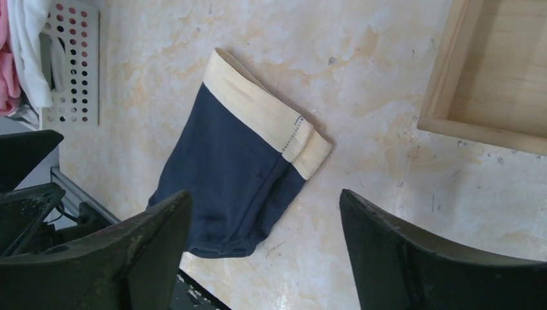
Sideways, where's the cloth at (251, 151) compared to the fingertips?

left by 1.5 cm

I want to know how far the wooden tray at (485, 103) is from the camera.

15.2 cm

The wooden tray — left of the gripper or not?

no

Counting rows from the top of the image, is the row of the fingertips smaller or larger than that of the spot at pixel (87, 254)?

smaller

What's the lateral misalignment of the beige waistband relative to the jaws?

right by 0.5 cm

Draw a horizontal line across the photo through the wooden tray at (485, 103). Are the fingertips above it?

no

